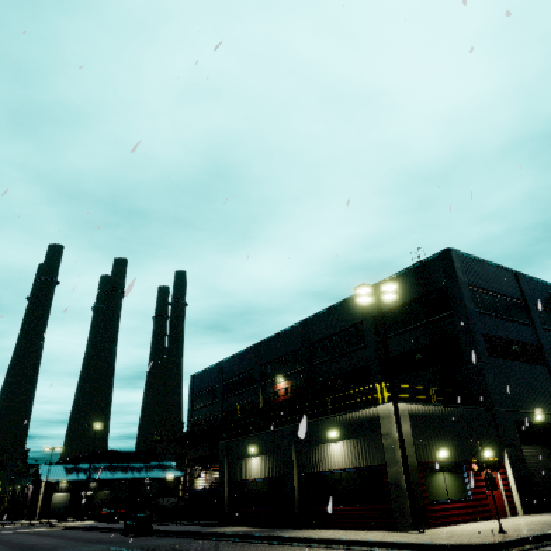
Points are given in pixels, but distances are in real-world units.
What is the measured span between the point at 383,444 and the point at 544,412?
13192 millimetres

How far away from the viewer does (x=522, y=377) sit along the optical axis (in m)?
29.1

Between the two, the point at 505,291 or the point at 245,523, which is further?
the point at 505,291

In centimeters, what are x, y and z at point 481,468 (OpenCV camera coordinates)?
(747, 686, 1721)

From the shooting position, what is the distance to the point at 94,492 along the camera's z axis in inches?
3232

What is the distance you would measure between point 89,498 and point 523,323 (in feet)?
260

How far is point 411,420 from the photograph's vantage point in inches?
875

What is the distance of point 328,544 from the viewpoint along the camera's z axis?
19166 mm

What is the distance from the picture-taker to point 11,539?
39.2 meters

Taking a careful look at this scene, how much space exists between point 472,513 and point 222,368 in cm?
3476

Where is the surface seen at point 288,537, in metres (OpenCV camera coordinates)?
(0.64, 11.11, 21.23)

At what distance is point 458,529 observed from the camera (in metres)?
19.5

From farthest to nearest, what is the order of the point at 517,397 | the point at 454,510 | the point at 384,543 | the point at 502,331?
the point at 502,331 > the point at 517,397 > the point at 454,510 > the point at 384,543

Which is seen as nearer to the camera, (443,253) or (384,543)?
(384,543)

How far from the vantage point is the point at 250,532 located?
2549 centimetres

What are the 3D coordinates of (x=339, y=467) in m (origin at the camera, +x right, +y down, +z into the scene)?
(3.28, 9.48, 24.19)

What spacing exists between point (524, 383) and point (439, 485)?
36.8ft

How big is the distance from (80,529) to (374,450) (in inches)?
1425

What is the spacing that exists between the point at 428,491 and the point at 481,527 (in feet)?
8.23

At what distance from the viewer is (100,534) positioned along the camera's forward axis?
3698 cm

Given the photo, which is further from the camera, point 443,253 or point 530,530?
point 443,253

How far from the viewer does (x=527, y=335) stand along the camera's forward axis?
31.6 m

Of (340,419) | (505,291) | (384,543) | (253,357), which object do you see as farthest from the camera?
(253,357)
